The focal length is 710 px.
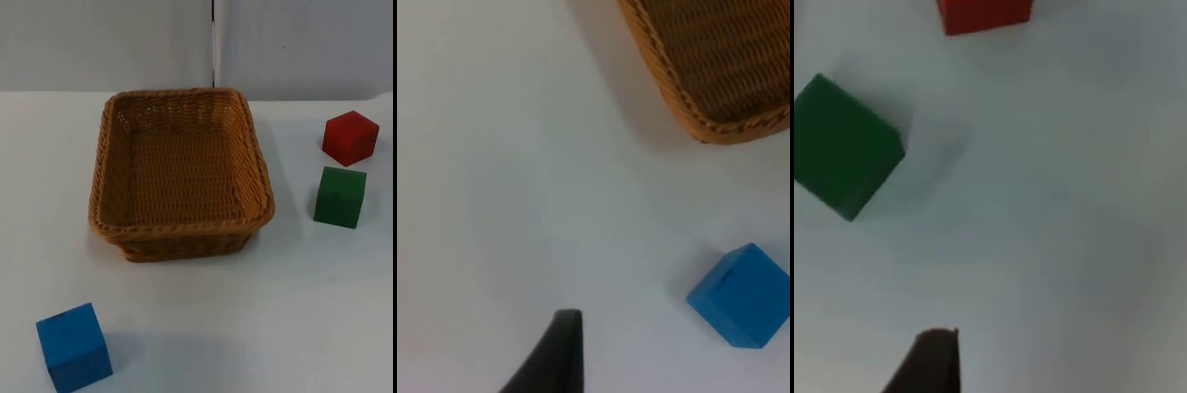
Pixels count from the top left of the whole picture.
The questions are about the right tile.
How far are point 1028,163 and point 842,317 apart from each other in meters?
0.129

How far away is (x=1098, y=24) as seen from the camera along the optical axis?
41.3cm

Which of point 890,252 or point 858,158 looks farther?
point 890,252

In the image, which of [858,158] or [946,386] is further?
[858,158]

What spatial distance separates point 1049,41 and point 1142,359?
18.4 cm

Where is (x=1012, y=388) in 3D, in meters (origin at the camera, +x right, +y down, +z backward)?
(0.012, 0.099, -0.372)

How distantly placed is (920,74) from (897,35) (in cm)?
2.6

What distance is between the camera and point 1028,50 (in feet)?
1.340

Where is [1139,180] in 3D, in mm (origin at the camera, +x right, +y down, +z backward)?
(83, -9, -397)

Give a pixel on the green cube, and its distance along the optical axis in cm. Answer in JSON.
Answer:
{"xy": [830, 146], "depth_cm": 34.4}

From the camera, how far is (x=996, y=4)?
14.99 inches

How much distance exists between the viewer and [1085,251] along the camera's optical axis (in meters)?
0.387

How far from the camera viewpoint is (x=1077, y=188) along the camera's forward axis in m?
0.394

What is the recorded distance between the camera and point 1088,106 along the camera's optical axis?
404 millimetres

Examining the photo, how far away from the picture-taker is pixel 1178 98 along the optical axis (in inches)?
16.03

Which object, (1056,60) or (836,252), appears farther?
(1056,60)

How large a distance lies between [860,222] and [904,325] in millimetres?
60

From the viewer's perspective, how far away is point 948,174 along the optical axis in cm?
39.2
